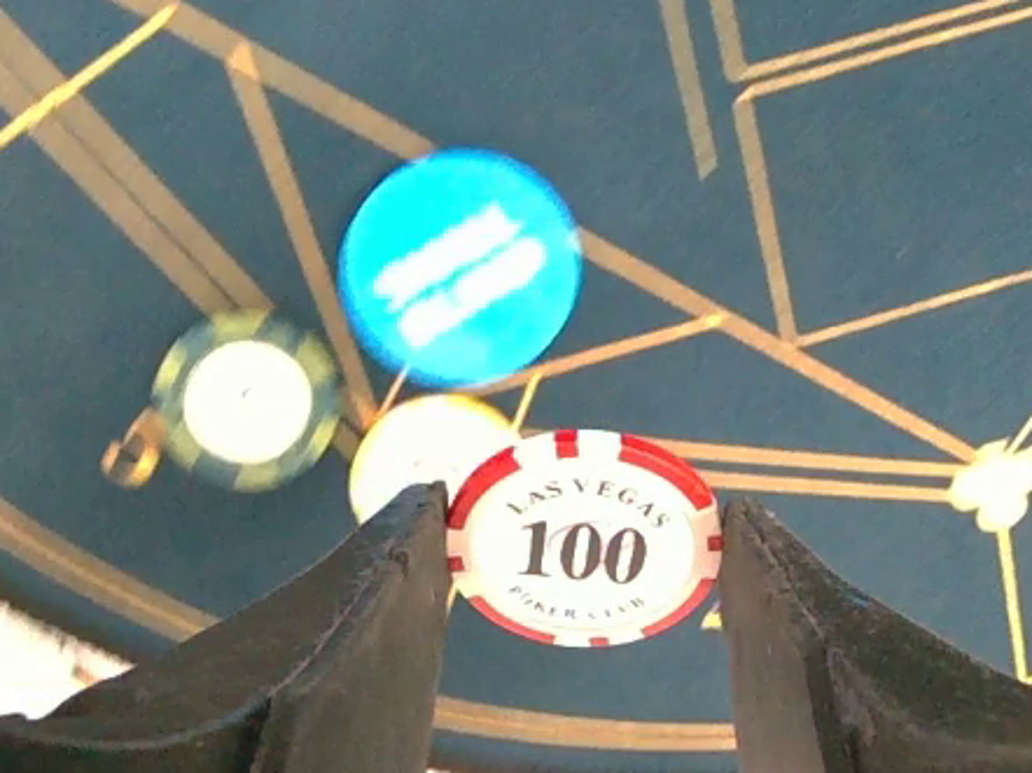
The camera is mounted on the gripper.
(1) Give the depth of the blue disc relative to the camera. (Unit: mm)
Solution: 216 mm.
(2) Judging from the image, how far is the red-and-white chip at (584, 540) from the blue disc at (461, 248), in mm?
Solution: 93 mm.
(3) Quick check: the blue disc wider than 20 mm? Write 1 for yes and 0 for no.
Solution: 1
